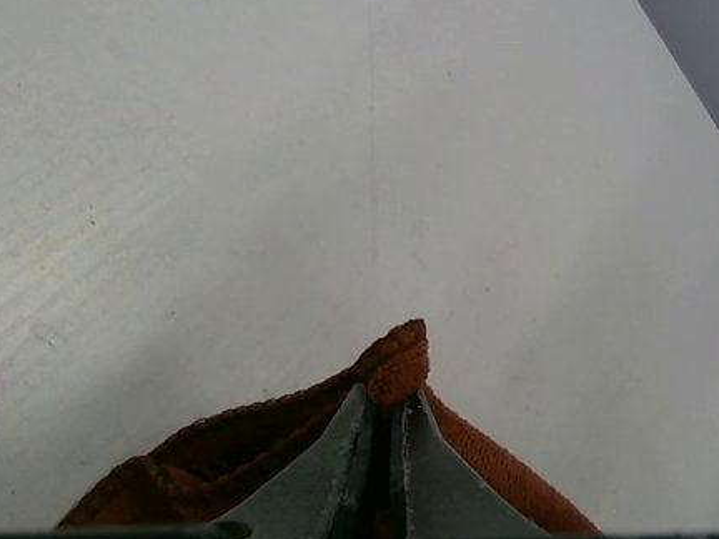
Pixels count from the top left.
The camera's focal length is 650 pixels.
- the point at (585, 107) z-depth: 33.0 cm.
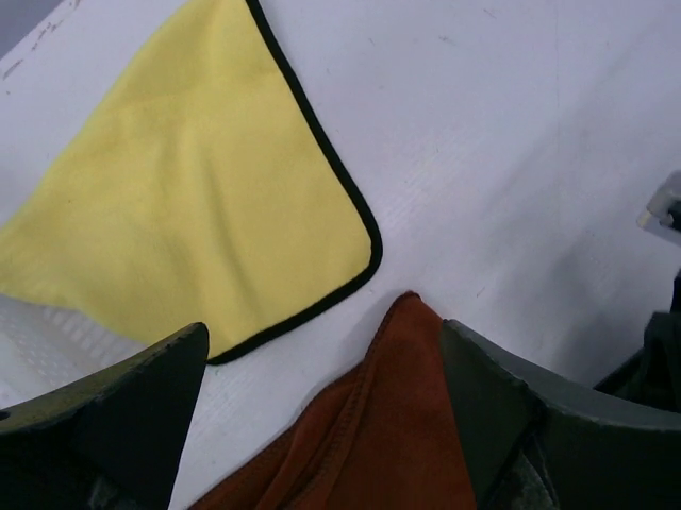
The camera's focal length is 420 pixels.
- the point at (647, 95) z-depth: 32.4 cm.
